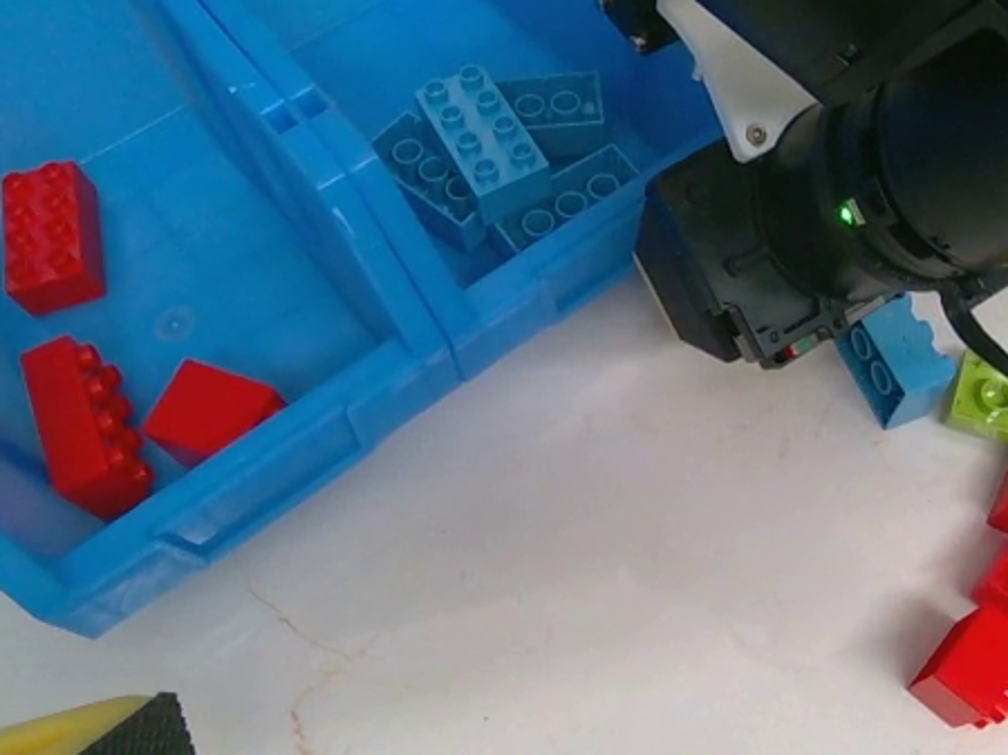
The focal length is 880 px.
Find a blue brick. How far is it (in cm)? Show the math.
Position in the image: (487, 144)
Edge pixels: (450, 161), (519, 123)
Size in pixels = sqrt((519 - 450)^2 + (161 - 123)^2) = 79 px
Real size: about 3.1 cm
Distance from the camera = focal length * real size / size in pixels = 880 * 3.1 / 79 = 34.5 cm
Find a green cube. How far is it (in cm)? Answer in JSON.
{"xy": [991, 406], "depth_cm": 33.0}
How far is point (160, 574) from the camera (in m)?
0.287
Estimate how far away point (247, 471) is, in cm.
28.4
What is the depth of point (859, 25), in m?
0.153
